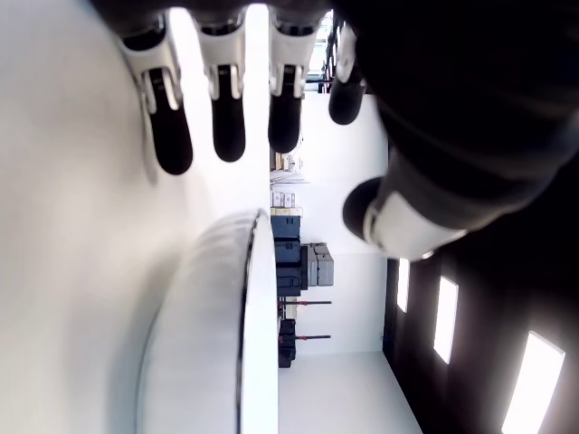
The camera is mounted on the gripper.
### the camera and the surface at x=344, y=176 less than 1.9 m apart?
1: Yes 2: No
2

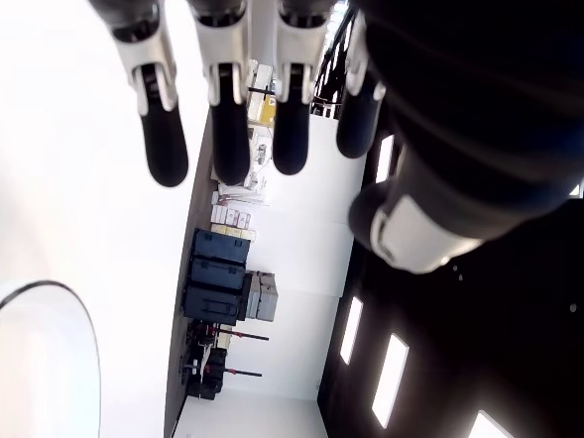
### the camera and the surface at x=89, y=406 less than 0.3 m apart?
1: No 2: Yes
2

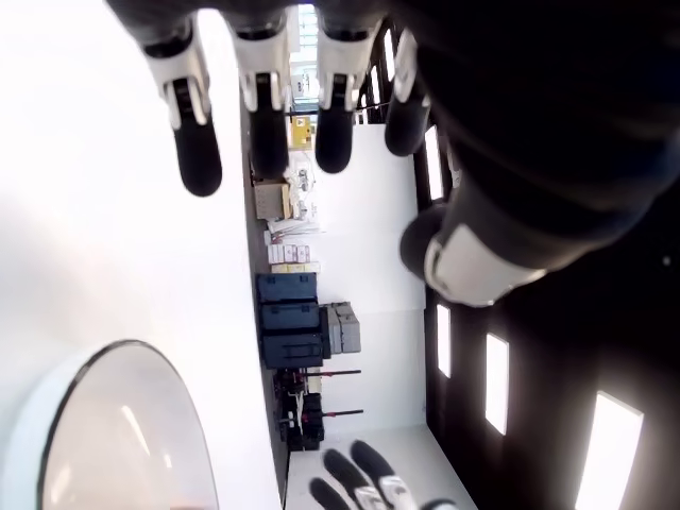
### the camera and the surface at x=170, y=175 less than 0.2 m apart?
1: No 2: Yes
1

